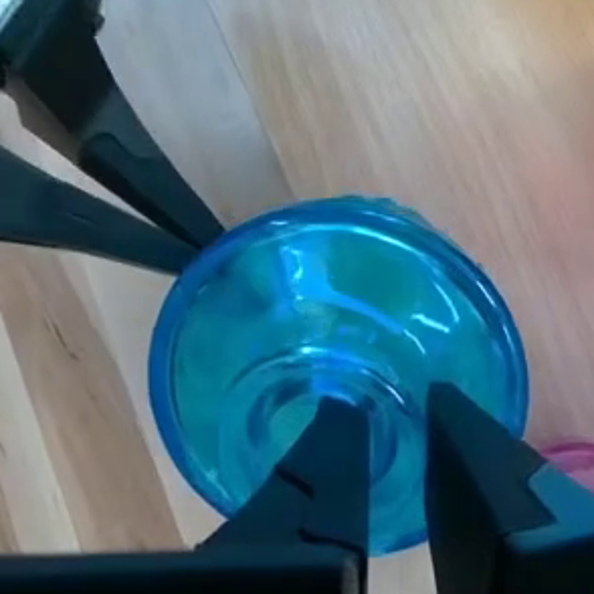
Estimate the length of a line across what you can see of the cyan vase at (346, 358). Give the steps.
Real span ≈ 6.5 cm
Edge pixels: (212, 505), (452, 245)
Span in pixels = √((452 - 212)² + (505 - 245)²) = 354 px
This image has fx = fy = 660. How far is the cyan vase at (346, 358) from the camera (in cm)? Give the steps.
Depth = focal length × real span / span in pixels = 660 × 6.5 / 354 = 12.1 cm
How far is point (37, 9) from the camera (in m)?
0.14
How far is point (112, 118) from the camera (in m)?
0.15
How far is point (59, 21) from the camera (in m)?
0.14
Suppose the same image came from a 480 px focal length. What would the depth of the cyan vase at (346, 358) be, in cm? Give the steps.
Depth = focal length × real span / span in pixels = 480 × 6.5 / 354 = 8.8 cm
